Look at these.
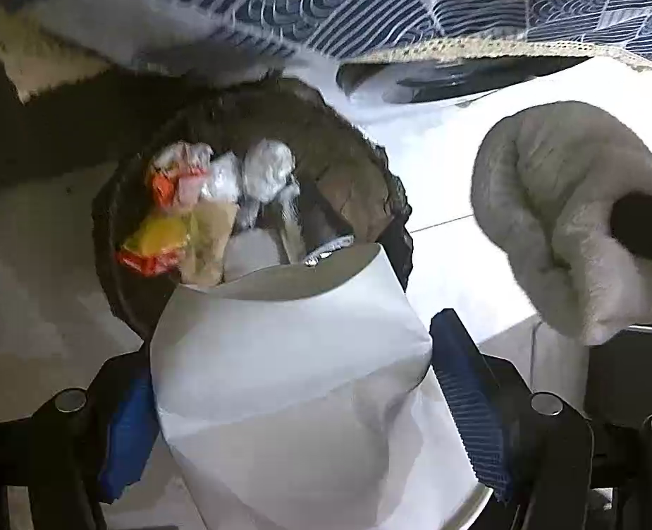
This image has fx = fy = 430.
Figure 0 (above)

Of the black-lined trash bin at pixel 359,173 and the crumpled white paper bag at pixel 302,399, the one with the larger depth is the black-lined trash bin.
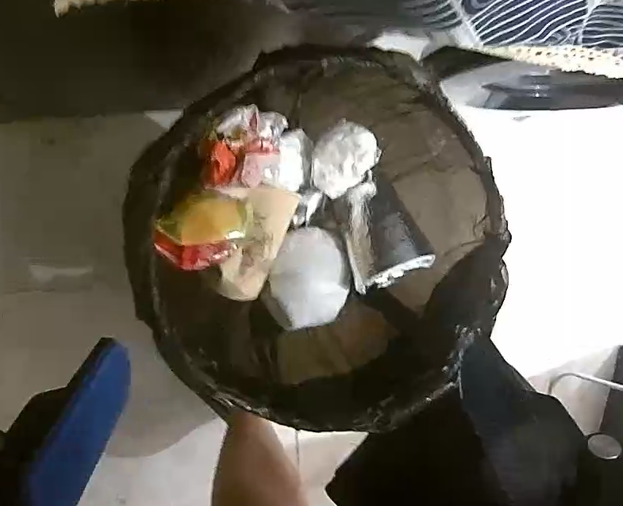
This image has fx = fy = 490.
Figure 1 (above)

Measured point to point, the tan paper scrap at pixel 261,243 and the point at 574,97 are 48.4 centimetres apart.
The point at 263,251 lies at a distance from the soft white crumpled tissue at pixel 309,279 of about 4.5 centimetres.
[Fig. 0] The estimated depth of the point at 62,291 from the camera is 74.2 centimetres.
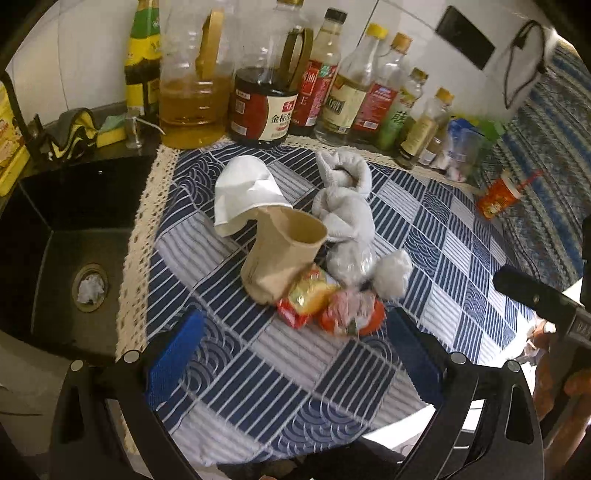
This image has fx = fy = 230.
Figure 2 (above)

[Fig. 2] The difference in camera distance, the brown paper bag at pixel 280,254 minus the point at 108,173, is -10.8 centimetres.
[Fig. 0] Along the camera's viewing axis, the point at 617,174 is 10.7 centimetres out.
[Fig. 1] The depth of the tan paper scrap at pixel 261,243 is 34.2 centimetres.
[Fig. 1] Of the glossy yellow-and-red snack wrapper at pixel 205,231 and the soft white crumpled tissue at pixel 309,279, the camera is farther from the soft white crumpled tissue.
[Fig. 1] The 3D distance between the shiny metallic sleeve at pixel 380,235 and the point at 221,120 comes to 14.8 centimetres.
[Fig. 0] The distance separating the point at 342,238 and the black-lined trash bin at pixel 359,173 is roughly 6.0 centimetres.
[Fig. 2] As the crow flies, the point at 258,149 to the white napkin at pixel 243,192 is 14.5 centimetres.
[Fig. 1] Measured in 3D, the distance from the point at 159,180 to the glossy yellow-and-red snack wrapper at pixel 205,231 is 6.9 centimetres.
